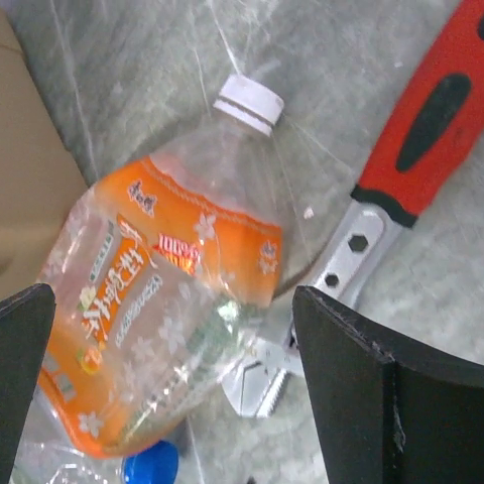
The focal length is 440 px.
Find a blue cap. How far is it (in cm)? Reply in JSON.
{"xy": [151, 466], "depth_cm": 23.5}
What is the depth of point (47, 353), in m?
0.236
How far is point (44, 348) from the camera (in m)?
0.142
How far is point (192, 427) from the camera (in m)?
0.258
